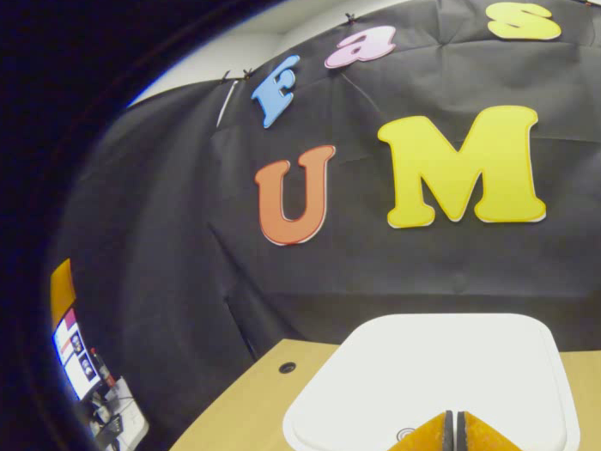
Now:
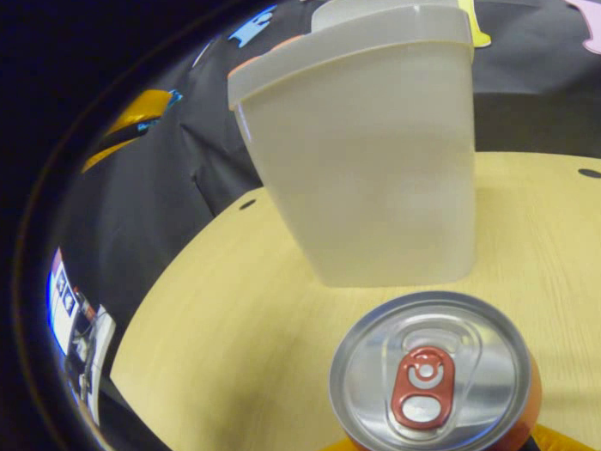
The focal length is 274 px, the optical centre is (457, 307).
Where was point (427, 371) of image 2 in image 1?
out of view
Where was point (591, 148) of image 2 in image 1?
out of view
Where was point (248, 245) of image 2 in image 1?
hidden
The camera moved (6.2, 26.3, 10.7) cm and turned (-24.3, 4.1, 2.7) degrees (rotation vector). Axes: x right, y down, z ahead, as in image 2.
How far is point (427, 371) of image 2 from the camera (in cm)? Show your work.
Match in image 1: out of view, so can't triangulate
Depth by eye ≈ 9.1 cm
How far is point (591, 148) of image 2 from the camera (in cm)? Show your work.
Match in image 1: out of view, so can't triangulate
Depth by eye ≈ 50.6 cm
